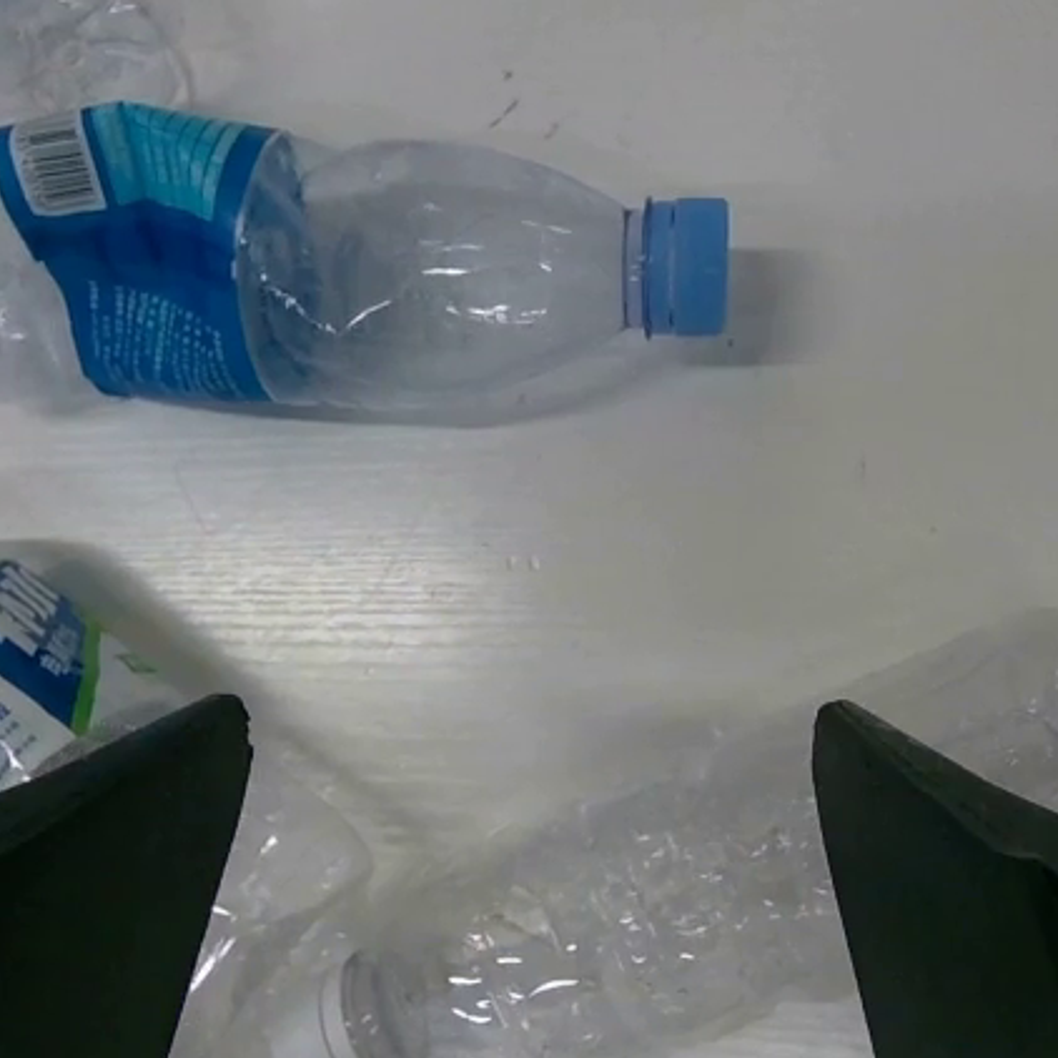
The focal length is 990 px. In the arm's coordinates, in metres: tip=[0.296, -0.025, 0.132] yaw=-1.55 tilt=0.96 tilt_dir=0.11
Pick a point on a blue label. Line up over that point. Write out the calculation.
Blue label: pixel (121, 194)
Where the gripper would land: (605, 701)
Gap right in the image ≈ -0.108 m
Gap up in the image ≈ 0.119 m
Image right, in the arm's axes = (cos(yaw), sin(yaw)) = (cos(-1.55), sin(-1.55)) = (0.021, -1.000)
Image up, in the arm's axes = (-sin(yaw), cos(yaw)) = (1.000, 0.021)
Move = gap right × image right + gap up × image up = -0.108 × (0.021, -1.000) + 0.119 × (1.000, 0.021) = (0.117, 0.110) m
Target = tip + move = (0.296, -0.025) + (0.117, 0.110) = (0.413, 0.085) m
Distance to move = √(0.117² + 0.110²) = 0.161 m
Lined up already (within 0.02 m)? 0.161 ≥ 0.02, so no
